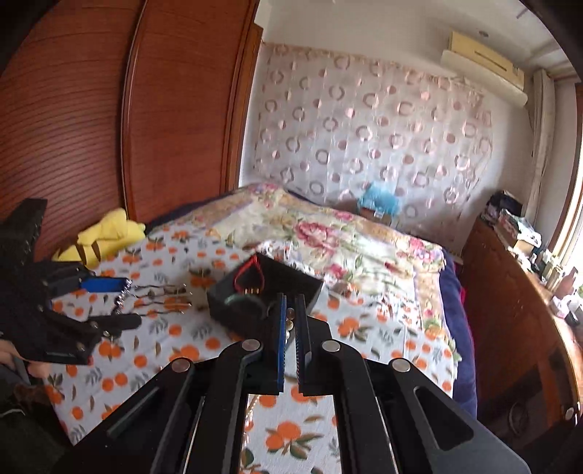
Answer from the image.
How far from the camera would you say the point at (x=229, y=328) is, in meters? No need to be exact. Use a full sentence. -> In camera coordinates, the point at (x=229, y=328) has a depth of 0.30 meters.
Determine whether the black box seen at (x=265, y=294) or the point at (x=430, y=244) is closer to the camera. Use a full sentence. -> From the camera's viewpoint, the closer of the black box seen at (x=265, y=294) and the point at (x=430, y=244) is the black box seen at (x=265, y=294).
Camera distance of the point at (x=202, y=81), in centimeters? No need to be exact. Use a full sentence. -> From the viewpoint of this photo, the point at (x=202, y=81) is 86 centimeters away.
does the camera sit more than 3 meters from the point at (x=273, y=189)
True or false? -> false
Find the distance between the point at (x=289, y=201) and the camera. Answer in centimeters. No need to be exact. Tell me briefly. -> The point at (x=289, y=201) sits 147 centimeters from the camera.
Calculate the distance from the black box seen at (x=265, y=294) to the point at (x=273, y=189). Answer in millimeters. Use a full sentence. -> Going straight from the black box seen at (x=265, y=294) to the point at (x=273, y=189) covers 1236 millimeters.
